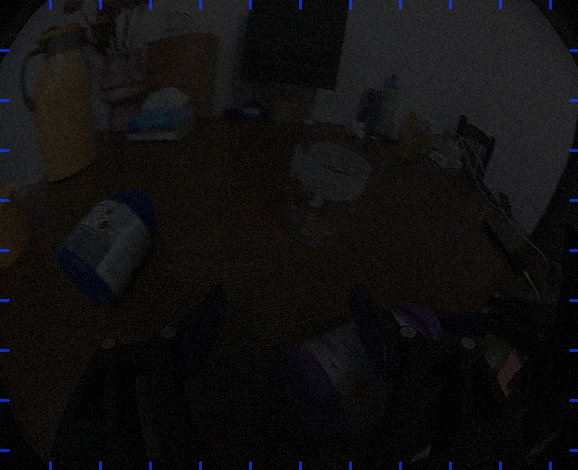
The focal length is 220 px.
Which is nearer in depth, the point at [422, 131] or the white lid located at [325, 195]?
white lid located at [325, 195]

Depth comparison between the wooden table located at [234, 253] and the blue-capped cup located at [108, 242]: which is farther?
wooden table

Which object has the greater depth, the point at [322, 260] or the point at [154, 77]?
point at [154, 77]

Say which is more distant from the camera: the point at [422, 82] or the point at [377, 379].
point at [422, 82]

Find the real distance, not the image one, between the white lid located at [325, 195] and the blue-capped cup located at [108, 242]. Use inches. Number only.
6.9

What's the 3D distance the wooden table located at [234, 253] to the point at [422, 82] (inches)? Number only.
37.9

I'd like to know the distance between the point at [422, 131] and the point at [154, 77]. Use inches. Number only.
37.1

